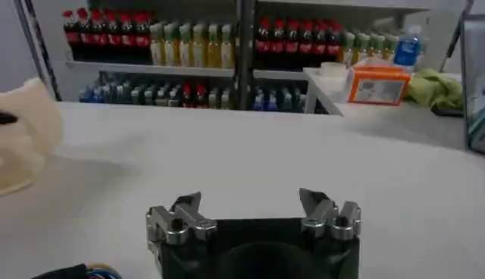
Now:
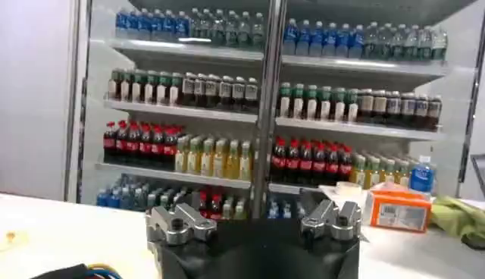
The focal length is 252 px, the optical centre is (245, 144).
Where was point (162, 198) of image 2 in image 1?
[146, 93]
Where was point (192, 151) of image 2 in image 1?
[168, 40]
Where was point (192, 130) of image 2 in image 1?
[165, 14]
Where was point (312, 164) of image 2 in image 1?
[298, 46]
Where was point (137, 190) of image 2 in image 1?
[118, 87]
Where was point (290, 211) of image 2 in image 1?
[275, 97]
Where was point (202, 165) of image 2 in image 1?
[181, 55]
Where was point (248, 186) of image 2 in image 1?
[231, 74]
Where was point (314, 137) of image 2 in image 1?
[301, 14]
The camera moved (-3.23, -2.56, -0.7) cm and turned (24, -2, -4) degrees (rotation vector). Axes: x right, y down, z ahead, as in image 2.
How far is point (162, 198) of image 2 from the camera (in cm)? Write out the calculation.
Same point in image 1: (146, 93)
Lens distortion: small
With the camera's turn undone = (146, 93) rotated by (-24, 2, 4) degrees = (156, 194)
Shift in x = 156 - 162 = -6 px, too small to triangulate
Depth by eye ≈ 139.9 cm
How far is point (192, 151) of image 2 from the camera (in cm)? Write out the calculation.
Same point in image 1: (168, 40)
Lens distortion: small
With the camera's turn undone = (168, 40) rotated by (-24, 2, 4) degrees = (186, 147)
Shift in x = 186 - 192 = -6 px, too small to triangulate
Depth by eye ≈ 138.8 cm
